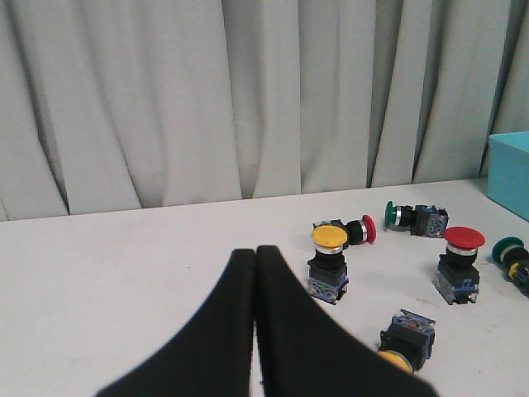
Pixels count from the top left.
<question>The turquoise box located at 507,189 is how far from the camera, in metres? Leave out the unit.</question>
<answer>0.602</answer>
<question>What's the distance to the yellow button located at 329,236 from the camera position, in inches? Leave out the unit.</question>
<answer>16.6</answer>
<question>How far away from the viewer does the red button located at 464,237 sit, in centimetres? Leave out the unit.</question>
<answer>41.3</answer>
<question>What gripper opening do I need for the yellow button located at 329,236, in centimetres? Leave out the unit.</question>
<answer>3.7</answer>
